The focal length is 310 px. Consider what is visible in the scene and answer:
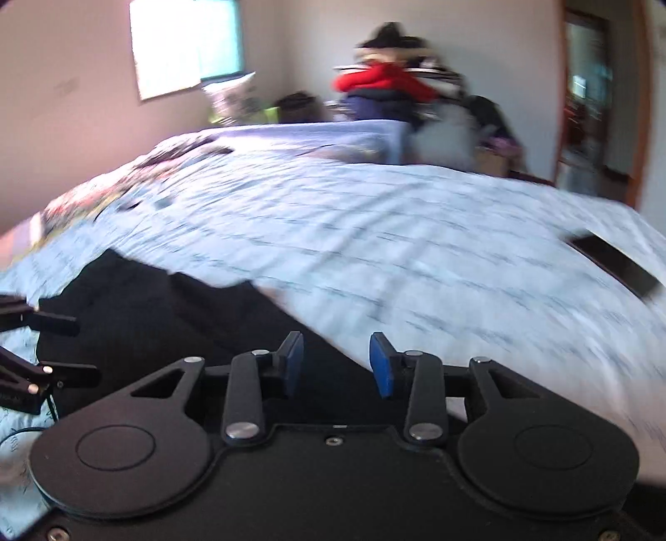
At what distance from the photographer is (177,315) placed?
269 mm

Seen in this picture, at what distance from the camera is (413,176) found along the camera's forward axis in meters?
0.54

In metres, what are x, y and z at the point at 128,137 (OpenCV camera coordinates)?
(-1.621, -1.057, 1.862)

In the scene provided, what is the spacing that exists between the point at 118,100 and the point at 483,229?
2.60m

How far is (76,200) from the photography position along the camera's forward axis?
2.907 ft

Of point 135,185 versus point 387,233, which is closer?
point 387,233

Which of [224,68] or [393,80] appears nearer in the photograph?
[393,80]

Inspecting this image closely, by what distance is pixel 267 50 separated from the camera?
8.614ft

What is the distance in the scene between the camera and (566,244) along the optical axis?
0.32 metres

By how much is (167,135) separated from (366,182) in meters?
2.38

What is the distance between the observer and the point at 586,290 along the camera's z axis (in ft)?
0.82

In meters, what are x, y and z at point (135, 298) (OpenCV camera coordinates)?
(-0.223, 0.030, 0.294)

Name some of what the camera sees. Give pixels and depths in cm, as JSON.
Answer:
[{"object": "pants", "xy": [158, 316], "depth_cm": 26.8}]

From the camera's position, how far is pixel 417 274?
30.6 centimetres

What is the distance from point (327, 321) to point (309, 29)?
333.6cm

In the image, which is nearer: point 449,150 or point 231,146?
point 231,146

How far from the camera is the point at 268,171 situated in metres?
0.67

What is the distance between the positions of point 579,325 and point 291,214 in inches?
15.52
